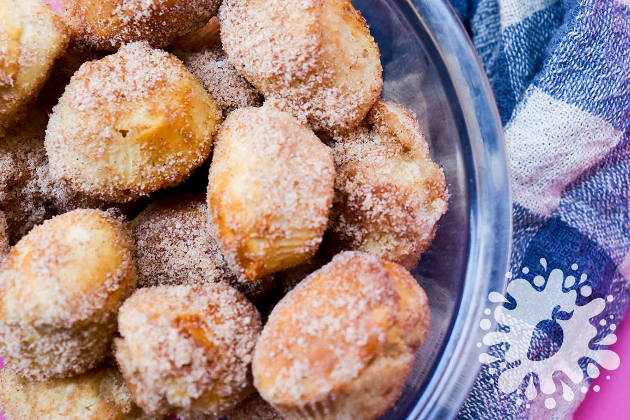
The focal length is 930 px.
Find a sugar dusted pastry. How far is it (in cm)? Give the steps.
Pixel: (268, 191)
Edges: (265, 274), (270, 107)
Size in pixels = √((270 − 265)² + (274 − 107)²) = 167 px
Actual size ≈ 4.3 cm
Distance from the camera = focal length × actual size / size in pixels = 930 × 4.3 / 167 = 23.9 cm
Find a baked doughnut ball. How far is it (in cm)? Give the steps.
Pixel: (131, 125)
Edges: (50, 160), (207, 92)
Size in pixels = √((207 − 50)² + (160 − 92)²) = 171 px
Actual size ≈ 4.7 cm
Distance from the camera = focal length × actual size / size in pixels = 930 × 4.7 / 171 = 25.6 cm
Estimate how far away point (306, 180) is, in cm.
23.9
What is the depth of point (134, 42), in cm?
26.3
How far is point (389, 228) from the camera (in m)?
0.26
